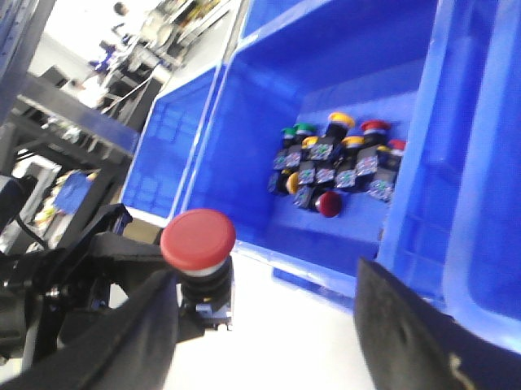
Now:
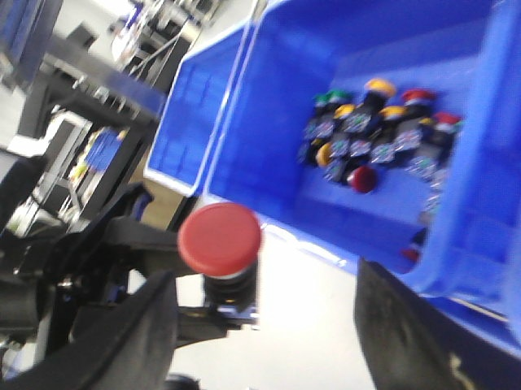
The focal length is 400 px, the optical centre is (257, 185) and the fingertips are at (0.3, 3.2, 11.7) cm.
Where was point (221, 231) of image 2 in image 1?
[197, 232]
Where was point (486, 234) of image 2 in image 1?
[432, 240]
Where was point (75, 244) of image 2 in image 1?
[61, 257]
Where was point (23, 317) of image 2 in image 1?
[10, 327]
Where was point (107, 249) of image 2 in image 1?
[91, 262]
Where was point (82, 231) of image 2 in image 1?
[67, 247]
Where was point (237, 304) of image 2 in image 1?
[213, 302]
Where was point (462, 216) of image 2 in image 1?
[410, 224]
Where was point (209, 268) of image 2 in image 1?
[188, 264]
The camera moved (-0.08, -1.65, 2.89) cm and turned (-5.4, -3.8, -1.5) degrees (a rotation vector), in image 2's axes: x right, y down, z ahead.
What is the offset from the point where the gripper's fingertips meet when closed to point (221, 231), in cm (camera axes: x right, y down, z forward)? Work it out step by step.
In image 1: (197, 232)
Lens distortion: small
With the camera's turn undone = (197, 232) rotated by (5.4, 3.8, 1.5) degrees = (224, 193)
Parallax in y = 193 − 231 = -38 px
Pixels from centre = 193 − 185 = 8 px
Depth = (focal length × move down − pixels from centre × move ahead) ÷ parallax = (400 × (-1.65) − 8 × 2.89) ÷ (-38) = (-660 − 23.12) ÷ (-38) = -683.12 ÷ (-38) = 18.0 cm
Right of the camera = (x − centre x) × depth ÷ focal length = (221 − 257) × 18.0 ÷ 400 = -1.6 cm
Down from the camera = (y − centre y) × depth ÷ focal length = (231 − 185) × 18.0 ÷ 400 = 2.1 cm
From the fingertips = (right, down, depth) − fingertips = (-1.6, 2.1, 18.0) − (0.3, 3.2, 11.7) = (-1.9, -1.1, 6.3) cm
Would the fingertips close on that exact spot? no
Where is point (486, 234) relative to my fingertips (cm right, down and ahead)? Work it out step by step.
In image 1: (432, 240)
Lens distortion: small
With the camera's turn undone = (432, 240) rotated by (5.4, 3.8, 1.5) degrees = (462, 208)
Parallax in y = 208 − 234 = -26 px
Pixels from centre = 208 − 185 = 23 px
Depth = (focal length × move down − pixels from centre × move ahead) ÷ parallax = (400 × (-1.65) − 23 × 2.89) ÷ (-26) = (-660 − 66.47) ÷ (-26) = -726.47 ÷ (-26) = 27.9 cm
Right of the camera ≈ 15.8 cm
Down from the camera ≈ 3.4 cm
From the fingertips = (right, down, depth) − fingertips = (15.8, 3.4, 27.9) − (0.3, 3.2, 11.7) = (15.5, 0.2, 16.2) cm
Would the fingertips close on that exact spot? no
